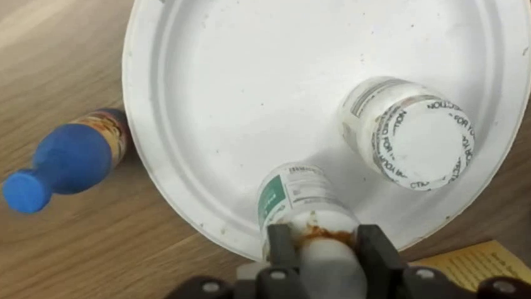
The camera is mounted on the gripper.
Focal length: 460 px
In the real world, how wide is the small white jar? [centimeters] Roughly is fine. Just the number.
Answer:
4
